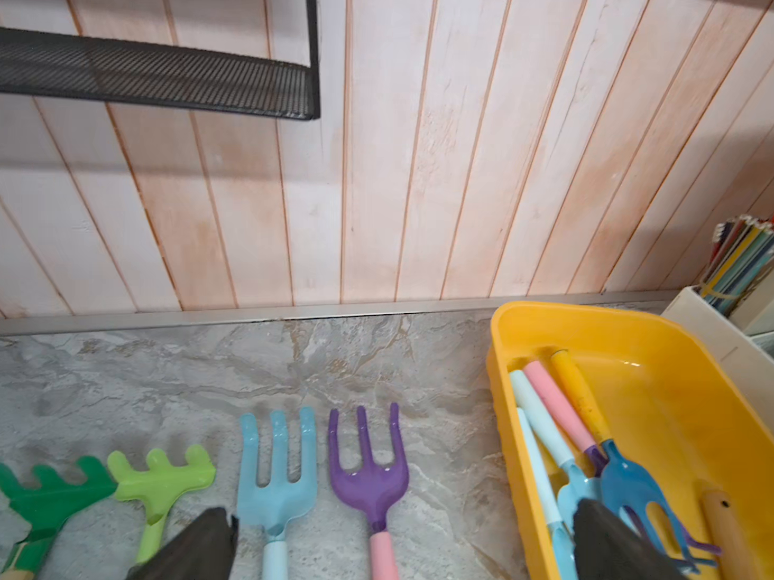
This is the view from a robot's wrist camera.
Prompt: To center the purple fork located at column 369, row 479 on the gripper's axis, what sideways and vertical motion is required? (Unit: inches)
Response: Move 1.1 inches to the left and 6.7 inches down.

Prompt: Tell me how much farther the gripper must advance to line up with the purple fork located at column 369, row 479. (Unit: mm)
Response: It's 152 millimetres.

